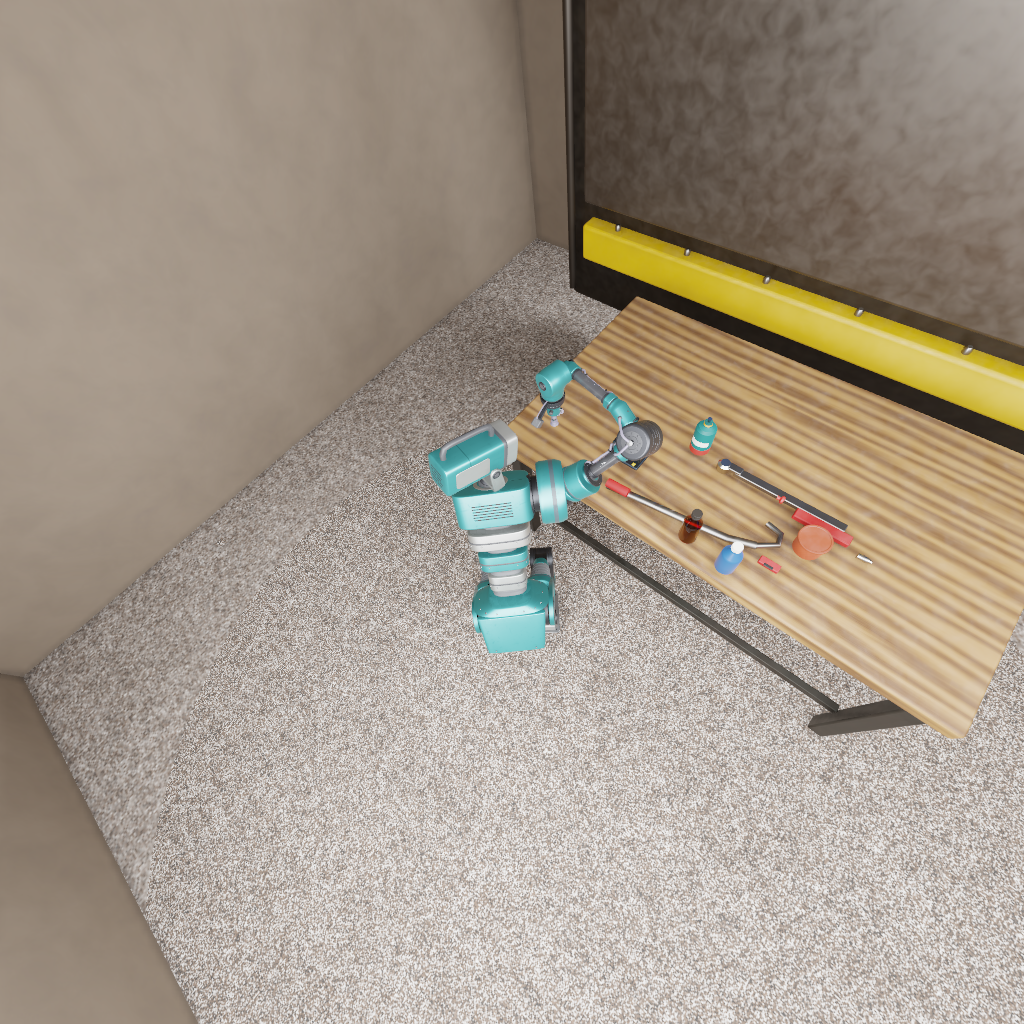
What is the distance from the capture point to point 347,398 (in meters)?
3.085

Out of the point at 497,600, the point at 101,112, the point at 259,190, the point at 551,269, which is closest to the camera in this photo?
the point at 497,600

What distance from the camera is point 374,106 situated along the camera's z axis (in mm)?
2262

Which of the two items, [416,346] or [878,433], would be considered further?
[416,346]

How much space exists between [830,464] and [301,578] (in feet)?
7.961

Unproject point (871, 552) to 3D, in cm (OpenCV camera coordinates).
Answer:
(107.9, 12.2, 141.9)

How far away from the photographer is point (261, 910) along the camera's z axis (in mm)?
1847

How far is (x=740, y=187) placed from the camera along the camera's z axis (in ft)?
5.932

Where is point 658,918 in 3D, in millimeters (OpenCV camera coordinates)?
(521, 1447, 1683)

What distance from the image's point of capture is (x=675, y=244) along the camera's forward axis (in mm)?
2162

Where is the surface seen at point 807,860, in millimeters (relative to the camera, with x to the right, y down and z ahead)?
(1065, 1256, 1705)

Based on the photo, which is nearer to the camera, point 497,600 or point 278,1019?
point 497,600

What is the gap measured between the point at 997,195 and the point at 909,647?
1333mm

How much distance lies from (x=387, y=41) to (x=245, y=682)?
3.059m

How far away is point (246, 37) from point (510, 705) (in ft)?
9.341

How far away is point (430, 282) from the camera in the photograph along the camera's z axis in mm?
3090

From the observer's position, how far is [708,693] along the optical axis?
6.566ft

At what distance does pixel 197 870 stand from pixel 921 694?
104.47 inches

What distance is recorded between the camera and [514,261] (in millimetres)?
3540

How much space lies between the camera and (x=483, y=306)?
3347mm

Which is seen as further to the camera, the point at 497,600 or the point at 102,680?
the point at 102,680

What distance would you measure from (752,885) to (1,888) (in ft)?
8.468

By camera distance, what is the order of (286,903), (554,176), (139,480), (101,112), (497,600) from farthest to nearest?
(554,176), (139,480), (286,903), (101,112), (497,600)
